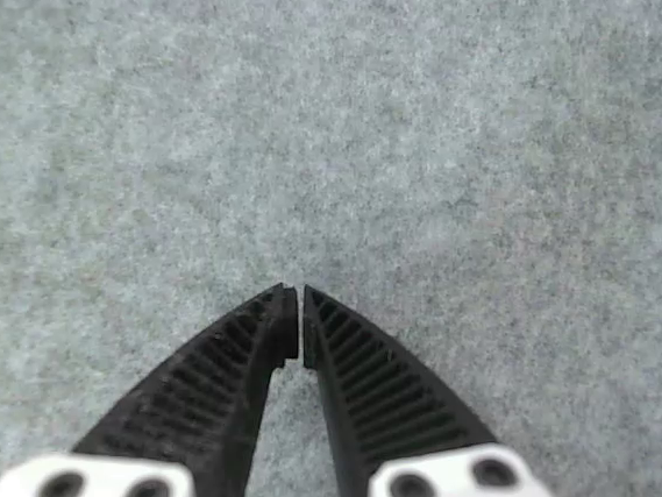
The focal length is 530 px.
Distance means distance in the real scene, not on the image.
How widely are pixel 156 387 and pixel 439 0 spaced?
11.7cm

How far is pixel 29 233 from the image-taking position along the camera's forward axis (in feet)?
0.432

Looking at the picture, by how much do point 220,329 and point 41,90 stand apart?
0.080 meters

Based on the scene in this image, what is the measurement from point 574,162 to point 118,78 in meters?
0.120

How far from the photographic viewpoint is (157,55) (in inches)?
5.29

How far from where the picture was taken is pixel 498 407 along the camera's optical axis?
0.451 ft

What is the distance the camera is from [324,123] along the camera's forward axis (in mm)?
137

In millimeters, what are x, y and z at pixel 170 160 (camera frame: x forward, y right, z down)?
(134, -41, -22)

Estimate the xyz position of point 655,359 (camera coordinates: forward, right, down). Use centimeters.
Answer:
(14.0, 8.5, 2.9)

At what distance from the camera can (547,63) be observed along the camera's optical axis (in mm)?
141

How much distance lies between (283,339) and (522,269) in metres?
0.066

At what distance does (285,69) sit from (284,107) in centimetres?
1.0

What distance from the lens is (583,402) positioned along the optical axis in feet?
0.456

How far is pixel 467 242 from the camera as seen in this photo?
138mm

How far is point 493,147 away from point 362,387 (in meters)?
0.077

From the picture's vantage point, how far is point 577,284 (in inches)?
5.48

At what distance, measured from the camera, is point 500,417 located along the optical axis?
138 mm

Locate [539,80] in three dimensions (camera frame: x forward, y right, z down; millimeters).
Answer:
(140, 56, -45)
